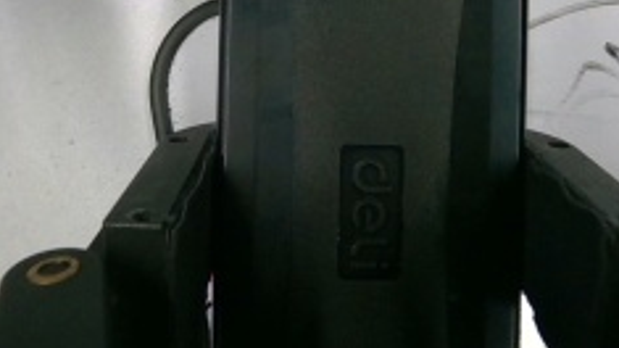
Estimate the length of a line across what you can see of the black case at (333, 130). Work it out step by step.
True size ≈ 4.1 cm
Edges: (222, 128), (519, 134)
Apparent size = √((519 − 222)² + (134 − 128)²) = 297 px
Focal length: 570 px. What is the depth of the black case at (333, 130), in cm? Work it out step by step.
Depth = focal length × true size ÷ apparent size = 570 × 4.1 ÷ 297 = 7.9 cm
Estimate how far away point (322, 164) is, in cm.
7.8
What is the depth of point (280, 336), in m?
0.077
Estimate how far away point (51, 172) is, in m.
0.118
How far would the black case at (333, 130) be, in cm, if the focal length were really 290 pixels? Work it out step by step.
Depth = focal length × true size ÷ apparent size = 290 × 4.1 ÷ 297 = 4.0 cm
